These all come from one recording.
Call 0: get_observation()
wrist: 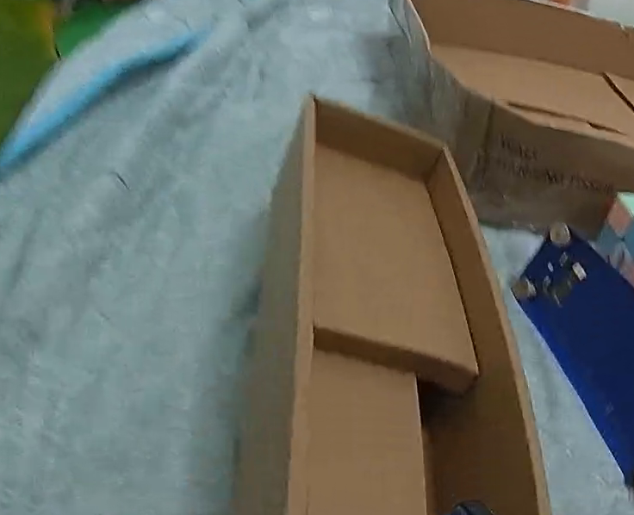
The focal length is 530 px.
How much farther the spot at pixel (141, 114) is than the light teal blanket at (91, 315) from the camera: 14.6cm.
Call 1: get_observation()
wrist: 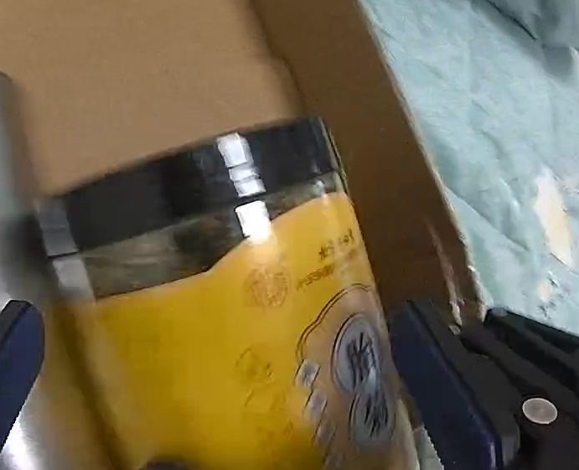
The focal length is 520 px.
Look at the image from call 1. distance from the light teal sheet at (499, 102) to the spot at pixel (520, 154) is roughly 4.6cm
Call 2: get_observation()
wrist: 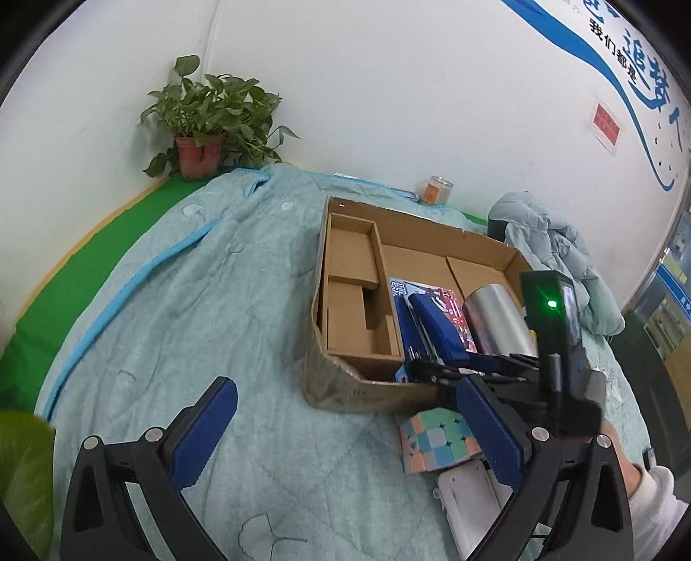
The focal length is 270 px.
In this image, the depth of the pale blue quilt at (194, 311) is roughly 30.5cm.
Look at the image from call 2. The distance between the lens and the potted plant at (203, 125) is 49.3cm.
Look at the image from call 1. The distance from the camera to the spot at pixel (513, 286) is 34.6cm.
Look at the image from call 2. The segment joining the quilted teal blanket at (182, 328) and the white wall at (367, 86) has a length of 86.0cm.
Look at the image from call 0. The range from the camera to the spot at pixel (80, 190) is 32.9cm.
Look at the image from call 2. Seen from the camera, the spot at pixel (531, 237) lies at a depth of 52.9cm.
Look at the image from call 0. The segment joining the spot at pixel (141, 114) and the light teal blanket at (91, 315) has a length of 21.2cm.
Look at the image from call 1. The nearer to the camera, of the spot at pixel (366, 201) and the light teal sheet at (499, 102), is the spot at pixel (366, 201).
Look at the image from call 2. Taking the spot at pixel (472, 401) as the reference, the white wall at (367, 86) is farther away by 56.6cm.
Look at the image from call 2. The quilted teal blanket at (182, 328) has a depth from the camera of 28.2cm.
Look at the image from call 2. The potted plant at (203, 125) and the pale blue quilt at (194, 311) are 51.5cm apart.
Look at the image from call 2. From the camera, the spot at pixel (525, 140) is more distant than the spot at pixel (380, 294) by 39.6cm.
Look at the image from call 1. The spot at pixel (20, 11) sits 20.2cm from the camera.
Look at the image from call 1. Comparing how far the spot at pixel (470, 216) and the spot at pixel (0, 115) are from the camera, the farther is the spot at pixel (470, 216).
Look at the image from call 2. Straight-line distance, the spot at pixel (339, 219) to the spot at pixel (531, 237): 48.2cm.
